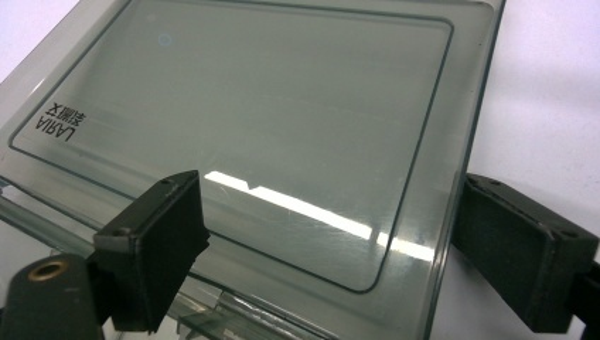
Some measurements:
Q: Is the spot at pixel (x=353, y=159) out past 0.15 metres from the camera?
A: No B: Yes
A: A
Q: Estimate the real-world distance between the spot at pixel (x=353, y=159) and the spot at pixel (x=372, y=204).
A: 0.021 metres B: 0.010 metres
A: A
Q: When you look at this picture and think about how far things are from the camera, which would you say is nearer, the lid seen at (x=269, y=106) or the spot at pixel (x=120, y=30)?
A: the spot at pixel (x=120, y=30) B: the lid seen at (x=269, y=106)
A: B
Q: What is the distance between the camera and the spot at pixel (x=412, y=64)?
A: 0.119 metres B: 0.219 metres
A: A
